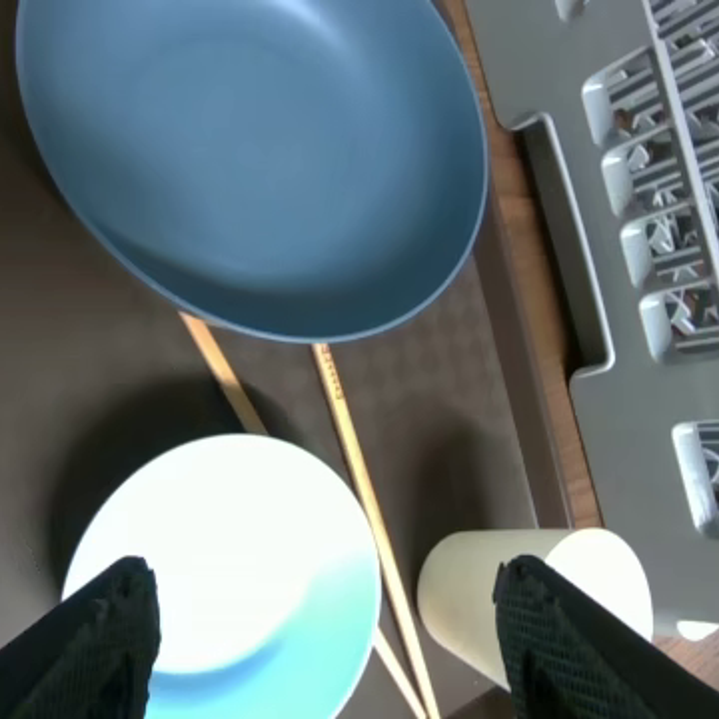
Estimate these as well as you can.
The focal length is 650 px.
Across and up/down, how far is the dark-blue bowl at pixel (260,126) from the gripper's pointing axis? left 0.030 metres; up 0.037 metres
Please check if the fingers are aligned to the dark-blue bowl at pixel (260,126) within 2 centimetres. no
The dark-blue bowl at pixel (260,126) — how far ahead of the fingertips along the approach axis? 0.253 metres
